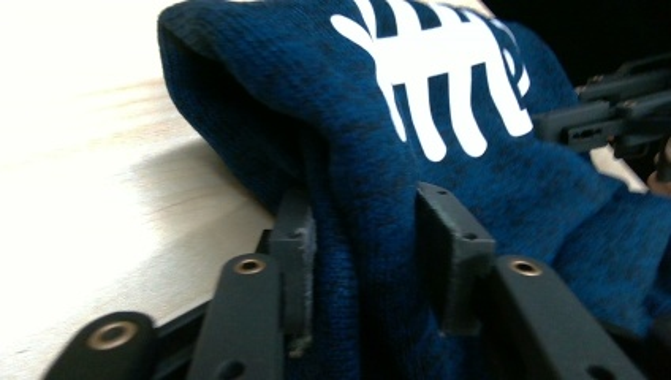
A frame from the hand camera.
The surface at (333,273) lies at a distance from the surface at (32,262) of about 7.7 cm.
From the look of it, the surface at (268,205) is 10.7 cm from the camera.
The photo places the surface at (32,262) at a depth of 8.7 cm.
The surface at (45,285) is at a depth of 8.6 cm.
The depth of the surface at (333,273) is 8.1 cm.
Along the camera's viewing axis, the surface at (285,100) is 7.4 cm out.
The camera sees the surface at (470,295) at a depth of 7.4 cm.
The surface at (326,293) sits 8.0 cm from the camera.
